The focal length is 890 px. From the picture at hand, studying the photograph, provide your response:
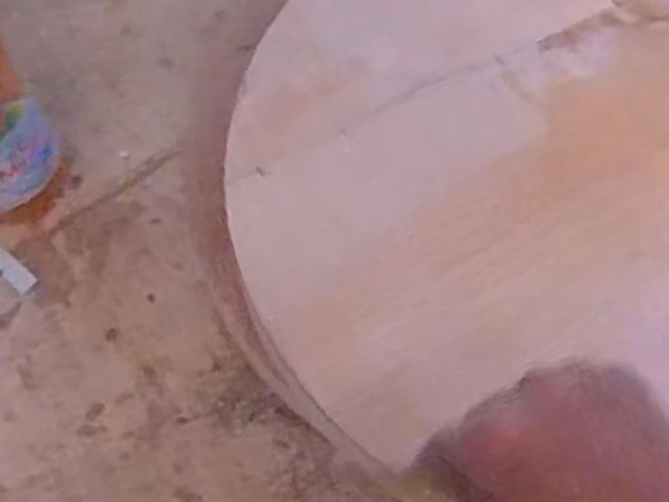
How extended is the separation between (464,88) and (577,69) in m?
0.079

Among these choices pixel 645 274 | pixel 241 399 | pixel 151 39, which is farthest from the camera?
pixel 151 39

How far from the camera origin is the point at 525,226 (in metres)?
0.561

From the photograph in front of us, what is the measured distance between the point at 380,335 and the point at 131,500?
0.664ft

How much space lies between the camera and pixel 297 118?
596 millimetres

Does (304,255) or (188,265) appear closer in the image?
(304,255)

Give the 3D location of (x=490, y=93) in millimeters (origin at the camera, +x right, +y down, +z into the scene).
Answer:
(107, -108, 609)

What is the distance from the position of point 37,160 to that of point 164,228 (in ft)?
0.353

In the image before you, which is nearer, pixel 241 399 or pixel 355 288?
pixel 355 288

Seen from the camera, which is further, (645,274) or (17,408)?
(17,408)

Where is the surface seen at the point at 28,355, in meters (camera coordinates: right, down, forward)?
(-0.217, 0.074, 0.623)

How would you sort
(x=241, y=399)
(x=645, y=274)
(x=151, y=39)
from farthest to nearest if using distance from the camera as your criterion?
(x=151, y=39), (x=241, y=399), (x=645, y=274)

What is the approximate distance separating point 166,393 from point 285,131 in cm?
19.8

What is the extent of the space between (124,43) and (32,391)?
0.980 feet

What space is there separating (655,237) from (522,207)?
0.082 meters

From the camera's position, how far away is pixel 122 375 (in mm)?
616

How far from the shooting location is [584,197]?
569 millimetres

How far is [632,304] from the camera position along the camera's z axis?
20.84 inches

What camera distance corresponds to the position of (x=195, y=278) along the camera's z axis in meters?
0.642

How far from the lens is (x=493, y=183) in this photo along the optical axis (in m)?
0.579

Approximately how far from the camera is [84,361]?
2.034 feet

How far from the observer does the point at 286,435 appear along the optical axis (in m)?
0.594

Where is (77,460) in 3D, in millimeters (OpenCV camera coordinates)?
(-172, 141, 589)
